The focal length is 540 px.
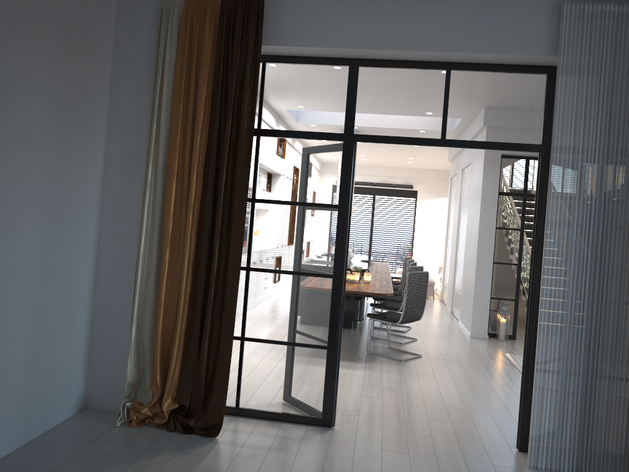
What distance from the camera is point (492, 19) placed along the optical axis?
366 cm

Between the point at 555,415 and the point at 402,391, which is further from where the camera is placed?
the point at 402,391

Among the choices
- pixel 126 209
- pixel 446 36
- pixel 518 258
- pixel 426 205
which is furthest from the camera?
pixel 426 205

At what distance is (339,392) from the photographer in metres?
4.83

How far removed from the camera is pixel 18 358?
3.20 meters

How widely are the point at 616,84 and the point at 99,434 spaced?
4055 mm

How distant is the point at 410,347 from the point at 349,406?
2619 millimetres

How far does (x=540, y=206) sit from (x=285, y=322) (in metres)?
1.99

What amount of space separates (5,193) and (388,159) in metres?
12.3

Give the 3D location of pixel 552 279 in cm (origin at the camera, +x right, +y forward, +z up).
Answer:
(155, 354, -38)

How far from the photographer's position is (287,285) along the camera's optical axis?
403 cm

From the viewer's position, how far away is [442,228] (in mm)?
16182

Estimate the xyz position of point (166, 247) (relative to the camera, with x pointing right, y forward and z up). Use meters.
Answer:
(-1.03, 3.79, -0.18)

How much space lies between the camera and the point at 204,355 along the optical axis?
12.1 feet

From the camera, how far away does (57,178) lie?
3.45 metres

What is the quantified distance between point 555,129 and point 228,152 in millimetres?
2179

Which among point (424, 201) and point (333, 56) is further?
point (424, 201)

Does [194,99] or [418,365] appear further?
[418,365]

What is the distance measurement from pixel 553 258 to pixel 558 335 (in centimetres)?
50

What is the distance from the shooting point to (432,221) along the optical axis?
16.2 m

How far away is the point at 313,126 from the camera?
158 inches

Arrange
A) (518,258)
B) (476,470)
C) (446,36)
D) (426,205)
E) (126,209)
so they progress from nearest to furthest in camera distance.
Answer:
(476,470), (446,36), (126,209), (518,258), (426,205)

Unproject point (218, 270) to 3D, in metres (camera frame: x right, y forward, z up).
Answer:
(-0.66, 3.75, -0.33)
